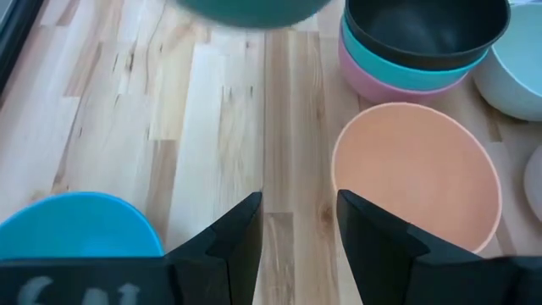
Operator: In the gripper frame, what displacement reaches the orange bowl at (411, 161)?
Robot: It's 143 mm right, 55 mm down and 188 mm forward.
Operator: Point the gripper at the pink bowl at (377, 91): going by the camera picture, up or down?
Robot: Up in the wrist-cam view.
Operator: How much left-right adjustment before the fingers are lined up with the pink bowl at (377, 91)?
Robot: About 104 mm right.
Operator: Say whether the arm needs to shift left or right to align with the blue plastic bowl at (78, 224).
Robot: Going by the photo, left.
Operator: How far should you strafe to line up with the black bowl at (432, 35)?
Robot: 180 mm right or so.
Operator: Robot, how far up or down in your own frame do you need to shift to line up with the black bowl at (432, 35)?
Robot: Jog 80 mm up.
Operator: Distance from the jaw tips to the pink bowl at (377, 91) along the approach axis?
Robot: Something like 211 mm.
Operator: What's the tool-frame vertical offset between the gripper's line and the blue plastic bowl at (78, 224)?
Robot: Go 84 mm down.
